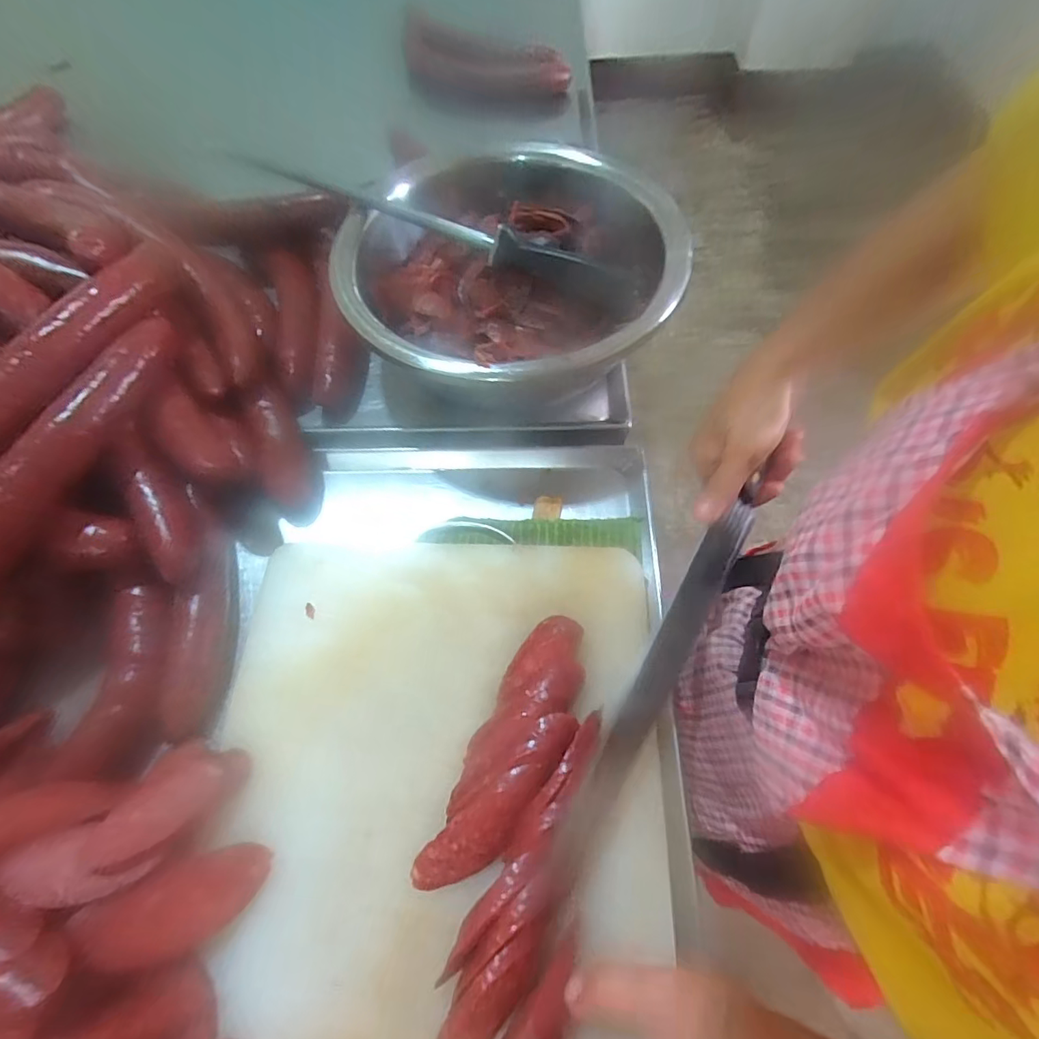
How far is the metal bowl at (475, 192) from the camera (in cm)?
44.5
